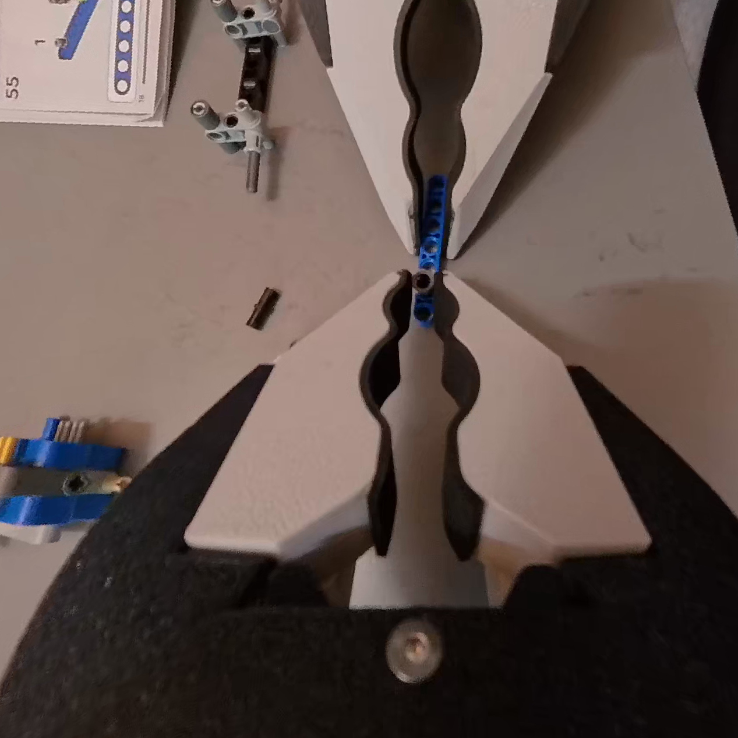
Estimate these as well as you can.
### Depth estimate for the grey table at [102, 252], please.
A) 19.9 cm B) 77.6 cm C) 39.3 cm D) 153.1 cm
A

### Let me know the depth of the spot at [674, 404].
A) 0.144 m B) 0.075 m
A

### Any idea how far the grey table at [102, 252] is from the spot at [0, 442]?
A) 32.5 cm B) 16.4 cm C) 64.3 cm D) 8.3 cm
D

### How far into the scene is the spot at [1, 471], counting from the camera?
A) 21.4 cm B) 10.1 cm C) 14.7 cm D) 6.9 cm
C

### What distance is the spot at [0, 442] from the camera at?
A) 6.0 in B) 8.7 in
A

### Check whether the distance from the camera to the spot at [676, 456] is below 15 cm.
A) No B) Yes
B

